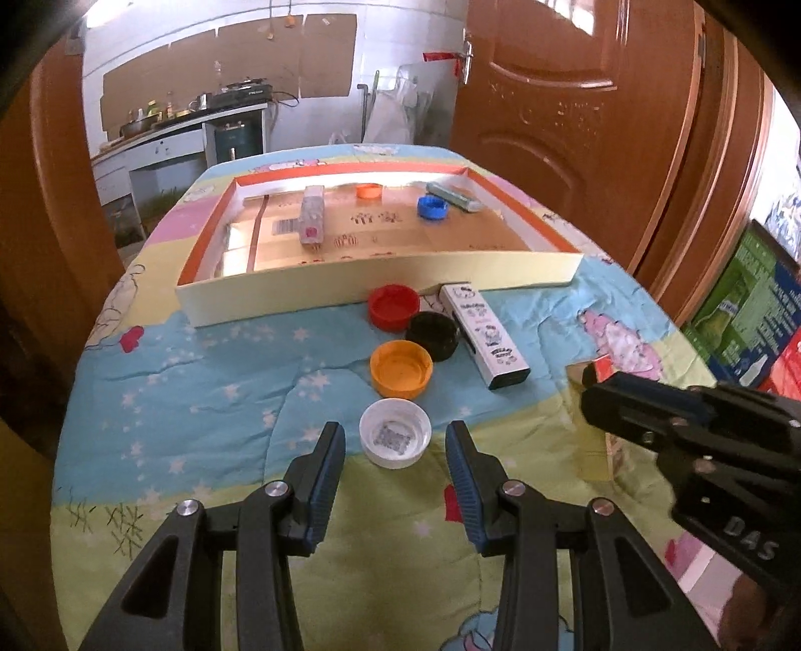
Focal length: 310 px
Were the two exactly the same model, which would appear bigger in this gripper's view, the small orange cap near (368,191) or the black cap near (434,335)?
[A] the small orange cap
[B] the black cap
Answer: B
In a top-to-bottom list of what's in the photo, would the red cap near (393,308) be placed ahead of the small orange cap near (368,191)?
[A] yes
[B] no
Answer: B
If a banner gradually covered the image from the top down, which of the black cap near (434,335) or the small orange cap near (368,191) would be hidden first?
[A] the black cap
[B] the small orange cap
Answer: B
